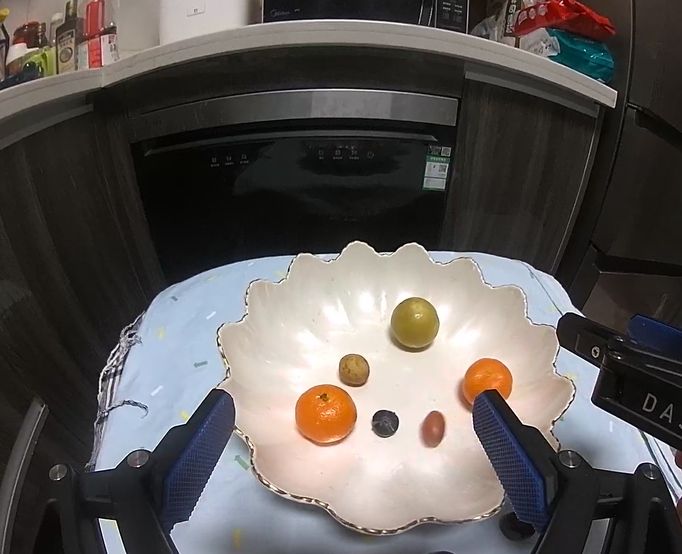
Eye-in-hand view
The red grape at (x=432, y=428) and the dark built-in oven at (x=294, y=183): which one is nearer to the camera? The red grape
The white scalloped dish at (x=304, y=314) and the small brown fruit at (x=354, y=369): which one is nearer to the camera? The small brown fruit
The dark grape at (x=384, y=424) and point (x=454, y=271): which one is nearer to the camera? The dark grape at (x=384, y=424)
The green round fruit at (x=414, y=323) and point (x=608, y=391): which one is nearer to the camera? Point (x=608, y=391)
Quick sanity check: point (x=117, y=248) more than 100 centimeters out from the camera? No
